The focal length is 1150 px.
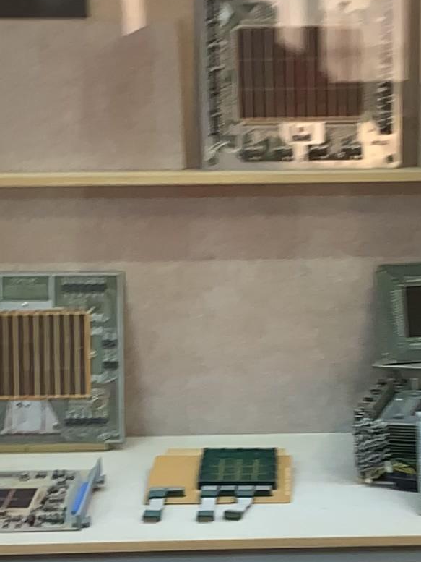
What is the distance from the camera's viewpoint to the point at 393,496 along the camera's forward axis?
106cm

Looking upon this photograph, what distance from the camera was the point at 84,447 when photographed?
1.23 meters

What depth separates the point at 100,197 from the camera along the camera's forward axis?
1223 mm

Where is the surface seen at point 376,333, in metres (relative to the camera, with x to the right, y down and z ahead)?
(0.18, 0.06, 1.22)

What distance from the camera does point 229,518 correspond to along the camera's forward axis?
1.02 m

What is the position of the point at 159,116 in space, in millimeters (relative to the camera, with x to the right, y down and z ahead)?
(-52, -170, 1218)

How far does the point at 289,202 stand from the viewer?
121cm

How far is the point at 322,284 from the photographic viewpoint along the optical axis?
1.22 meters

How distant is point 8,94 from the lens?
3.93 ft

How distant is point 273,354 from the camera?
4.08ft

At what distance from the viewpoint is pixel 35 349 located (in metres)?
1.23

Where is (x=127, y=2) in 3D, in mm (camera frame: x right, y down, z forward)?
(-82, -279, 1185)
